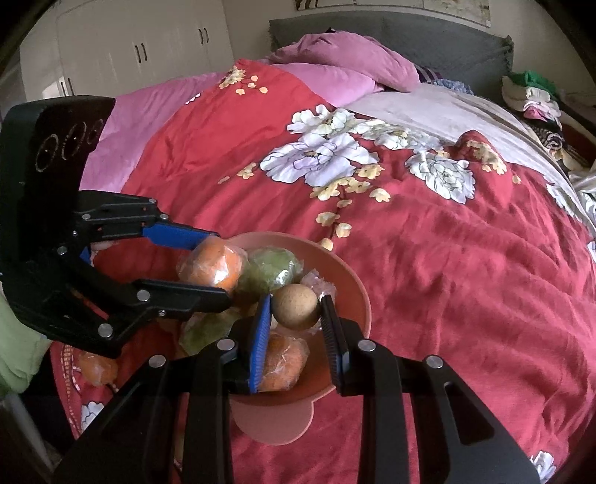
The pink bowl at 357,290 vs the small brown round fruit at 295,306: how much deeper into the scene is the first? No need to be exact. -> 3 centimetres
What is the depth value of the wrapped green fruit at 271,268? No need to be exact. -> 16 centimetres
What's the distance from my viewpoint to the spot at 225,319? No need to be exact. -> 13 centimetres
Depth of the spot at 433,176 from the viewer? No need to be exact. -> 23 centimetres
Which one is more distant from the lens: the wrapped orange fruit at 210,266 or the spot at 270,190? -> the spot at 270,190
Who is nearer to the camera, the spot at 306,87 or the spot at 305,369? -> the spot at 305,369
What is the distance between the camera and the spot at 345,339? No need to be exact. -> 8 centimetres
Taking depth into account, what's the distance between the wrapped green fruit at 271,268 and the pink bowl at 357,290? No need to be exact. -> 6 centimetres
